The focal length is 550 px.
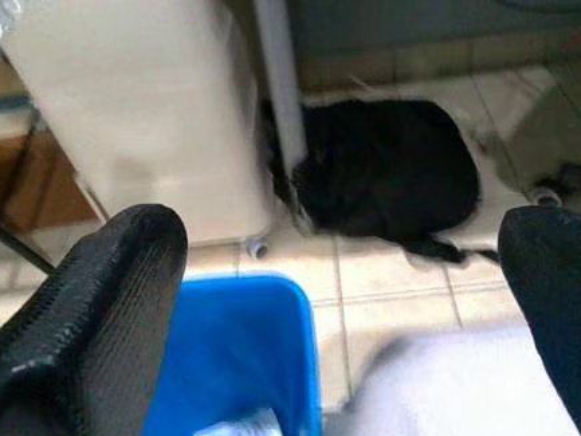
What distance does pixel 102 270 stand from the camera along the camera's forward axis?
0.073 meters

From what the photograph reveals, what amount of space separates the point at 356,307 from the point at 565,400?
32.92 inches

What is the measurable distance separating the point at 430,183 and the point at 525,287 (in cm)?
86.4

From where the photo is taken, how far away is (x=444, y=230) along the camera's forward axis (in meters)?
0.947

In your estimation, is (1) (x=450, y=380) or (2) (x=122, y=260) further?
(1) (x=450, y=380)

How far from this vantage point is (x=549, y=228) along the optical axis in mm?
86

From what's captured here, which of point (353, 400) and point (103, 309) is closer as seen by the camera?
point (103, 309)

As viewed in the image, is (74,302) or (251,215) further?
(251,215)

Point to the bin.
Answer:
(232,366)

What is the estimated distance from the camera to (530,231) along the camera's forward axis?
0.091 m

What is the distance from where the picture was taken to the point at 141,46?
696 mm

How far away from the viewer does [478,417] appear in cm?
30.6

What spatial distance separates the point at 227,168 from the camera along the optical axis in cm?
85.8

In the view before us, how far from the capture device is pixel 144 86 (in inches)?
29.24

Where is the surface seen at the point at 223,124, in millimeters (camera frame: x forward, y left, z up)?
(802, 99, 139)

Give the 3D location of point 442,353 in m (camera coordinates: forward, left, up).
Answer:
(0.335, -0.093, -0.083)

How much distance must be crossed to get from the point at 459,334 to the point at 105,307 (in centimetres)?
30.9

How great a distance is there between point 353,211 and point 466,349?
2.007 ft
